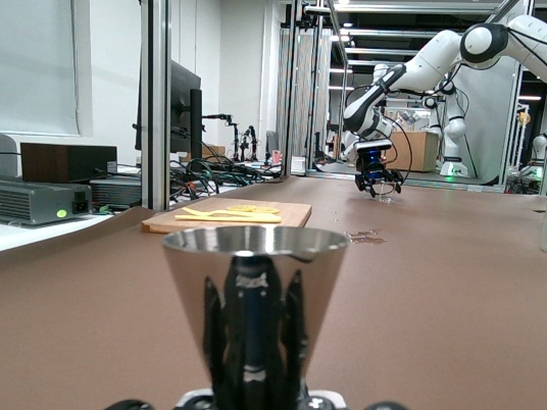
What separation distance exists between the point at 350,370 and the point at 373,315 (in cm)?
10.0

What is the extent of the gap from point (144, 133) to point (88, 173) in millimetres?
165

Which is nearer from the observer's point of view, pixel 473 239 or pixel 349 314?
pixel 349 314

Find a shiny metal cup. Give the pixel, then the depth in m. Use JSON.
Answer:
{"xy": [254, 282], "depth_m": 0.090}

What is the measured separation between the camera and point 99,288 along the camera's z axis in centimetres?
38.3

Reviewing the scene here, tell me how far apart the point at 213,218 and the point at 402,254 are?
302mm

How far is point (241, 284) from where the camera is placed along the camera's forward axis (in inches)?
3.58

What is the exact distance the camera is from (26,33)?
268.0 centimetres

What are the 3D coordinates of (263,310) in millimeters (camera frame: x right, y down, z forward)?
(-2, 25, 92)

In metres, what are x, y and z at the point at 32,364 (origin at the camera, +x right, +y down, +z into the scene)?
(-0.151, 0.100, 0.249)

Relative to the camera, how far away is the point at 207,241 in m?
0.136

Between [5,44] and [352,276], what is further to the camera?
[5,44]

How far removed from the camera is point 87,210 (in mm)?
739

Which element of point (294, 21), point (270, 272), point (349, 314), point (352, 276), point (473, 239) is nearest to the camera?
point (270, 272)

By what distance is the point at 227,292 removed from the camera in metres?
0.092

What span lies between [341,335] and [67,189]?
580mm

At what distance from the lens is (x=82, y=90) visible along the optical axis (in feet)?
10.334

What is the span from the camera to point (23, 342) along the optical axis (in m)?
0.276
